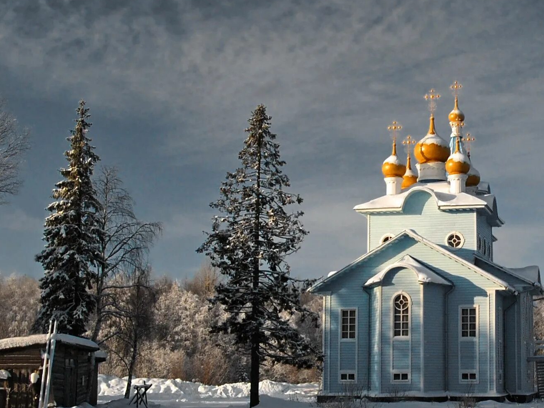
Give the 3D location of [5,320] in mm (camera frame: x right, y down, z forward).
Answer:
(-23903, 10472, 72396)

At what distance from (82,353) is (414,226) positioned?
14006 mm

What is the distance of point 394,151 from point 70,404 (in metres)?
18.0

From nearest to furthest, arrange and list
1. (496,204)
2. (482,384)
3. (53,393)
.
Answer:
(53,393) → (482,384) → (496,204)

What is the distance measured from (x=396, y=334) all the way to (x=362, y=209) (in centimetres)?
638

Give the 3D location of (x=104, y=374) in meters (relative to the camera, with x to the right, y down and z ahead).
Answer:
(-10.27, 10.46, 48.92)

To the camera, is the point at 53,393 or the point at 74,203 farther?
the point at 74,203

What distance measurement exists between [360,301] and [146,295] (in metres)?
9.59

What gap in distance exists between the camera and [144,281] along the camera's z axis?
30.5 m

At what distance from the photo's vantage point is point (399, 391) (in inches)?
1082

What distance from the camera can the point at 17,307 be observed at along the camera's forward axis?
245 ft

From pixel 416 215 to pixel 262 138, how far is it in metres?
7.16

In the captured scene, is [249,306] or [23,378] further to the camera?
[249,306]

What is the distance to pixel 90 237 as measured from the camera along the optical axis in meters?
29.1

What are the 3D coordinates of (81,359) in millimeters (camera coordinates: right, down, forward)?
(-5906, 4844, 24816)

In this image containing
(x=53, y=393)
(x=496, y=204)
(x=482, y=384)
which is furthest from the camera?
(x=496, y=204)

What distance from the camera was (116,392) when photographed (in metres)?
36.8

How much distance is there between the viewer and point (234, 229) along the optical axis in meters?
28.9

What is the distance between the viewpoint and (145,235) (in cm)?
2945

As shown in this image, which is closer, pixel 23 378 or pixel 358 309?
pixel 23 378

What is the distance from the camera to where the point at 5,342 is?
75.3 ft

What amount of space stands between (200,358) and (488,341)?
33.1m

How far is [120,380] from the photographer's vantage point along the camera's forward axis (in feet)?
127
